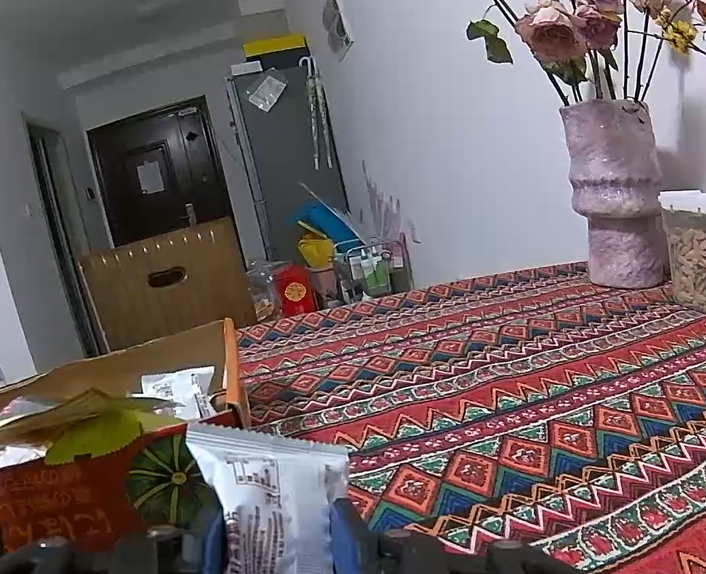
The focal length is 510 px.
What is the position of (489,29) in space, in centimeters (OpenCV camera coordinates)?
(17.5, -32.3, 55.6)

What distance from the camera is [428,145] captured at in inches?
63.54

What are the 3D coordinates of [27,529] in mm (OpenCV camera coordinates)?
(-179, 128, 215)

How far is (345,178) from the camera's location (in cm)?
300.8

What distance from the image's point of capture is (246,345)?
0.619m

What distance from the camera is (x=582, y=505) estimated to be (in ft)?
0.721

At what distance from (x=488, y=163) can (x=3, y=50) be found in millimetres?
3370

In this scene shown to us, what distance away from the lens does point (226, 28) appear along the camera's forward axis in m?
4.147

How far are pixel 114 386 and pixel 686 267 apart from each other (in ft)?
2.006

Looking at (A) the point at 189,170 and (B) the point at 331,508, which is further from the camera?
(A) the point at 189,170

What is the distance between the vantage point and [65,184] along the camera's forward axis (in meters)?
3.623

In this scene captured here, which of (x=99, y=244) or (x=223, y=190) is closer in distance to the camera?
(x=99, y=244)

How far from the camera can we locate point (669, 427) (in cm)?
27.0

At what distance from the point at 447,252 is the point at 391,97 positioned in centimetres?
63.8

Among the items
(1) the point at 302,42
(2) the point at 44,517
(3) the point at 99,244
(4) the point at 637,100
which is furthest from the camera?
(3) the point at 99,244

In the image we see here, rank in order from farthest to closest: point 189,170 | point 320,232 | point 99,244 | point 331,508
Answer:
point 189,170, point 99,244, point 320,232, point 331,508

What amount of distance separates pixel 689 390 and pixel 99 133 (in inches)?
199.84

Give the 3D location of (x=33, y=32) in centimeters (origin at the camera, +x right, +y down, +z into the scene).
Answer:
(-221.1, -205.5, 289.9)

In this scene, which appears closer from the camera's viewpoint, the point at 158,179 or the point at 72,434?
the point at 72,434

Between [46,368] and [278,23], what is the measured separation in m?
2.946

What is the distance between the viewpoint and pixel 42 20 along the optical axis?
277.3 cm

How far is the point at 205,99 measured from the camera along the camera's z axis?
14.803 feet

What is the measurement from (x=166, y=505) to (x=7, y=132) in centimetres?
340.5
